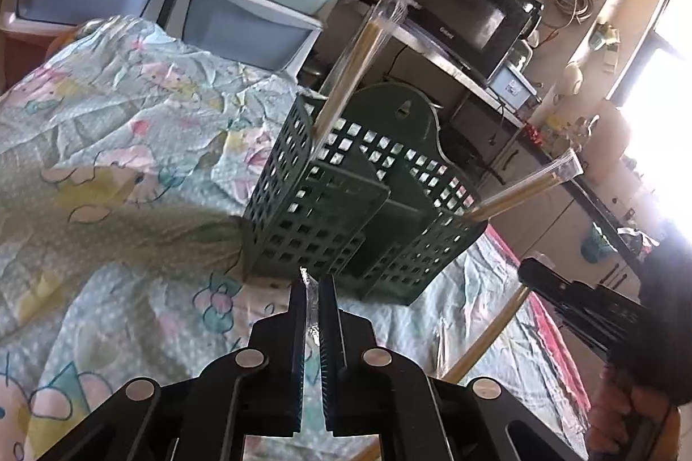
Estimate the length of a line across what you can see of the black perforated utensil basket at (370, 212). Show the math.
Actual size ≈ 17.3 cm
Edges: (351, 291), (391, 83)
Size in pixels = sqrt((391 - 351)^2 + (291 - 83)^2) = 212 px
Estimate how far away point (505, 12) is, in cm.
72.6
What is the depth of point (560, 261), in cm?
127.6
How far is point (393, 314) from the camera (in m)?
0.296
